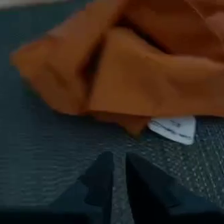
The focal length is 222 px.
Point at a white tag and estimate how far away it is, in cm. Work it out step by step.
Position in the image: (173, 128)
Edge pixels: (151, 130), (195, 130)
Size in the image = 195 - 151 = 44 px
Physical size ≈ 4.5 cm
Distance = focal length * physical size / size in the image = 222 * 4.5 / 44 = 22.7 cm
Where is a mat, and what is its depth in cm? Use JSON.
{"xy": [1, 137], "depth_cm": 23.0}
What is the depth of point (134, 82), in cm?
20.3
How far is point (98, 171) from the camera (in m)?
0.081
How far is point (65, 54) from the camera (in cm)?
20.4
